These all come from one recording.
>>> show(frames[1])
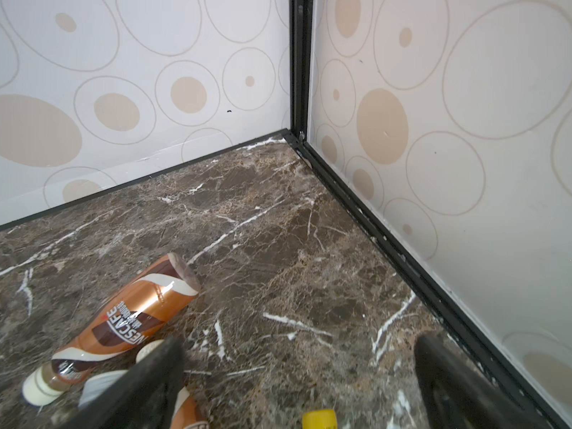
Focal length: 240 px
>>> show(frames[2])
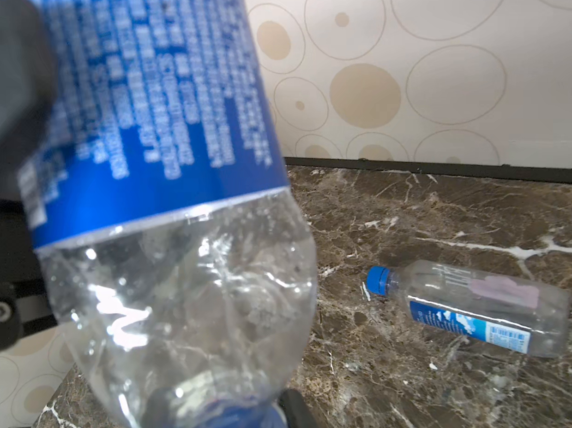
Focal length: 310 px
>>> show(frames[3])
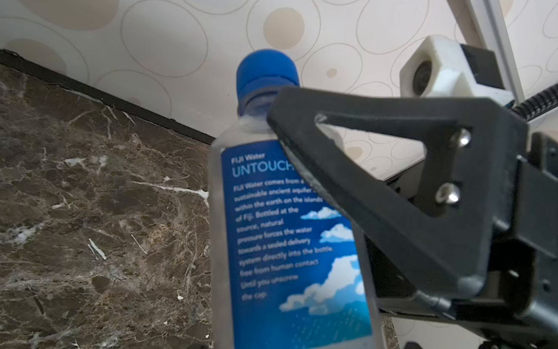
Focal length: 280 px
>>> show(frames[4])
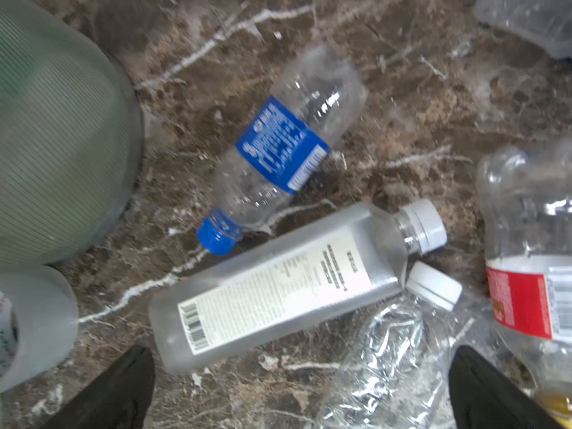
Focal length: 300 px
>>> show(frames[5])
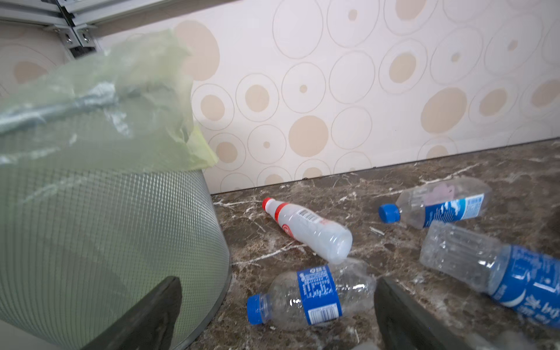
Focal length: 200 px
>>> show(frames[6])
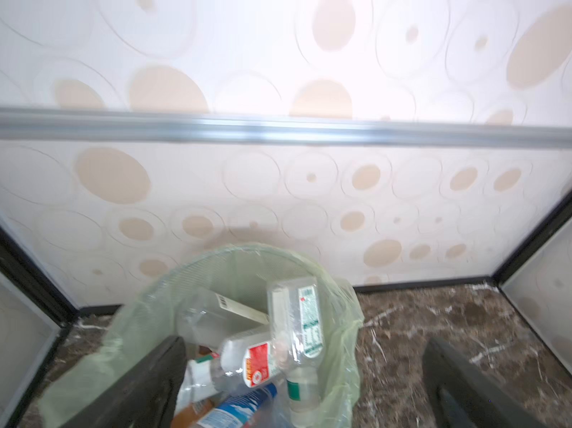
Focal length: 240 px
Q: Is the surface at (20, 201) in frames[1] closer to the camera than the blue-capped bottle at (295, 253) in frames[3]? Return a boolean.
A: false
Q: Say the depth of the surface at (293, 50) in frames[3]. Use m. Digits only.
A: 0.441
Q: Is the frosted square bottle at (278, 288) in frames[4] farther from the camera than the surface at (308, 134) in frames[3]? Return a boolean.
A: true
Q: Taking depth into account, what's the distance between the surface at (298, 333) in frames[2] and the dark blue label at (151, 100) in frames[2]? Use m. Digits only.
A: 0.057
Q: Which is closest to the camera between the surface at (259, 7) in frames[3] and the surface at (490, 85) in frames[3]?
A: surface at (490, 85) in frames[3]
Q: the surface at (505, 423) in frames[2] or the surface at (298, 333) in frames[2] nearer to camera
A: surface at (298, 333) in frames[2]
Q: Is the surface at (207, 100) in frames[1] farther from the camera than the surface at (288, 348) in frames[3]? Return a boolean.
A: true
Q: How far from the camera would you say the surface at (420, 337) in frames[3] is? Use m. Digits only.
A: 0.654
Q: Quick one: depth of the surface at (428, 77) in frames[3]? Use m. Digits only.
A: 0.160
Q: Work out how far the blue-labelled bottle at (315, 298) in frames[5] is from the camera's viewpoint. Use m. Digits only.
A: 0.225
